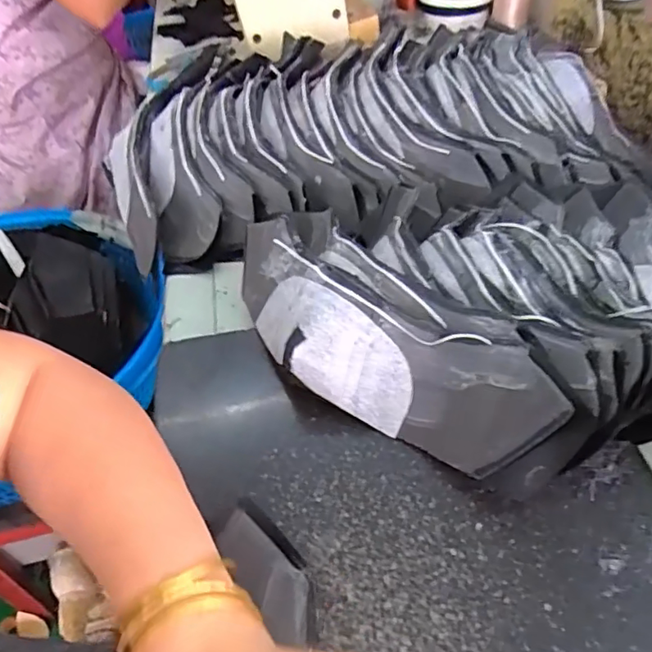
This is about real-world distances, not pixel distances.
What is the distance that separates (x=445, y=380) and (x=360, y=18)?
28.38 inches

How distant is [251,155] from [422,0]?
483 mm

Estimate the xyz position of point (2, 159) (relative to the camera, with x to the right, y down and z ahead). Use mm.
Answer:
(-585, -281, 1107)

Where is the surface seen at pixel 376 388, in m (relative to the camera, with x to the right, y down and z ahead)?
(0.033, 0.044, 0.342)

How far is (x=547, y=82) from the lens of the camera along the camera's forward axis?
25.13 inches

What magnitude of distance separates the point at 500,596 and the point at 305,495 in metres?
0.123

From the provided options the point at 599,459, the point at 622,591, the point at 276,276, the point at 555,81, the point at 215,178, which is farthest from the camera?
the point at 555,81

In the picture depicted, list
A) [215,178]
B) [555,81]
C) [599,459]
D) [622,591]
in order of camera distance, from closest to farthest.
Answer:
[622,591]
[599,459]
[215,178]
[555,81]

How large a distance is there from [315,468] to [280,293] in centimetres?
13.7

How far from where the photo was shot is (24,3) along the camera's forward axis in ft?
3.363

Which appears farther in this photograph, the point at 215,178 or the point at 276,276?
the point at 215,178

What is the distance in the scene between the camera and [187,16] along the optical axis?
109.2 cm

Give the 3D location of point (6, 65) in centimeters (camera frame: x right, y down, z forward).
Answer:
(-52.9, -41.3, 104.9)

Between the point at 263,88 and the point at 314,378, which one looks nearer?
the point at 314,378

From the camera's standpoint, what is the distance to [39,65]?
1067mm

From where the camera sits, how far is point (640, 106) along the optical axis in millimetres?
644

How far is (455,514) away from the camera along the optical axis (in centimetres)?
29.2

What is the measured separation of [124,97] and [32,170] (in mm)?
221

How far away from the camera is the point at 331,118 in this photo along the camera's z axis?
0.607m

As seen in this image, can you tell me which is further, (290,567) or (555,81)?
(555,81)

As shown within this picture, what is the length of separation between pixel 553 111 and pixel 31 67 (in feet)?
2.911

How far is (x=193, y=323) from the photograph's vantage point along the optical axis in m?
0.502

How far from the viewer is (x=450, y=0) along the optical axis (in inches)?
33.00
